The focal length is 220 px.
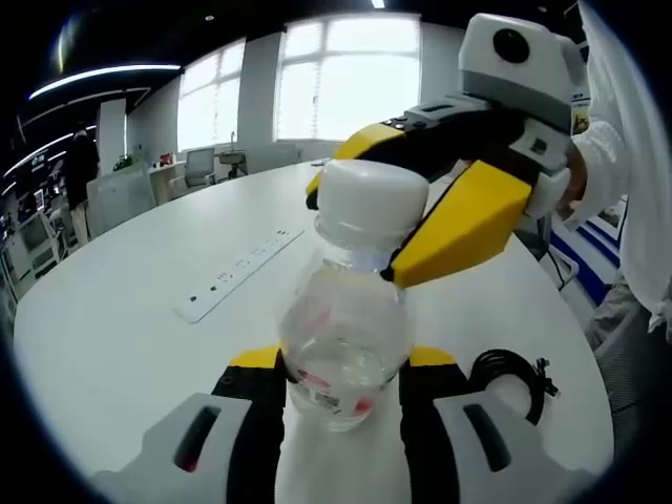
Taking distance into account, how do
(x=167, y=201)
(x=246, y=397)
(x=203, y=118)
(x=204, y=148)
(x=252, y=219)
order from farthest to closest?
(x=203, y=118) → (x=167, y=201) → (x=204, y=148) → (x=252, y=219) → (x=246, y=397)

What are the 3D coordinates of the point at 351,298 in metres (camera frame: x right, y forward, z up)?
(0.003, 0.068, -0.015)

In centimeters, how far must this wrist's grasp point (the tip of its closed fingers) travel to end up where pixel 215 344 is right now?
15.2

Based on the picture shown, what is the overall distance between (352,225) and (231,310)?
23.7 centimetres

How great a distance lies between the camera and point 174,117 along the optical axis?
2.783 m

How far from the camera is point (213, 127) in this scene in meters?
2.712

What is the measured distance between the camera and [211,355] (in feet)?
0.575

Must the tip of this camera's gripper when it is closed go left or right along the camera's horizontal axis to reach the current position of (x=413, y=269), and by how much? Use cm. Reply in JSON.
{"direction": "right", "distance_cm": 2.0}

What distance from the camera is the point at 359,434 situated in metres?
0.127

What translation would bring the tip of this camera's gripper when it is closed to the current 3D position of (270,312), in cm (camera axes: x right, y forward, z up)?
(-8.2, 11.8, -2.2)

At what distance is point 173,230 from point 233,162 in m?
2.488

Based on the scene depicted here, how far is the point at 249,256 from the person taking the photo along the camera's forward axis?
0.345m

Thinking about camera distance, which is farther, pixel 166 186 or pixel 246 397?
pixel 166 186

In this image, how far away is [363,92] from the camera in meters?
1.985

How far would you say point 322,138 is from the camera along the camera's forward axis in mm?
2356

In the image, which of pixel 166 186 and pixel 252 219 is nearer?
pixel 252 219

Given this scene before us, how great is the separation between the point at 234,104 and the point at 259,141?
0.863 m

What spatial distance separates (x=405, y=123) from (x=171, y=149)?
5013mm

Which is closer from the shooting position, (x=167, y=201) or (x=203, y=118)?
(x=167, y=201)

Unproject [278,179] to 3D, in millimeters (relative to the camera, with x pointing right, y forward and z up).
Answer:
(-289, 940, 322)

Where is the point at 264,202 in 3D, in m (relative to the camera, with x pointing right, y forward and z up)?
(-0.233, 0.618, 0.142)

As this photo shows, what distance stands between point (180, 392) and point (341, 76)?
2.788 metres

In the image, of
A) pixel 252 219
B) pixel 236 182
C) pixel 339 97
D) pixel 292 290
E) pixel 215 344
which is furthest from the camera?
pixel 339 97

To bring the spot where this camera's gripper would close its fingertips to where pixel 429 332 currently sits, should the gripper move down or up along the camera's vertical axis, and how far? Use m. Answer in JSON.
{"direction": "down", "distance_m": 0.044}

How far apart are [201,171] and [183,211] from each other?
2.376 m

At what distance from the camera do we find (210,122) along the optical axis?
2.687 meters

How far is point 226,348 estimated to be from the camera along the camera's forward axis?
187 millimetres
